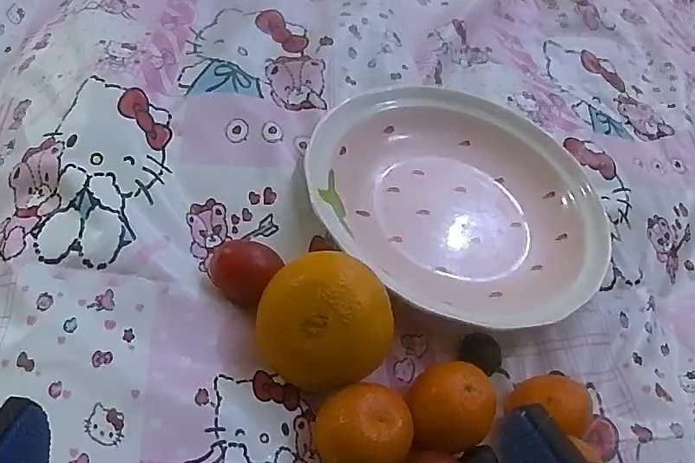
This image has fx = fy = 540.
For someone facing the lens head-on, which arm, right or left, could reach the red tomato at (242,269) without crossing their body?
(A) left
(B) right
(B) right
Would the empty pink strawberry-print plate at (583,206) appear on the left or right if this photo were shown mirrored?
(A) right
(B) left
(B) left
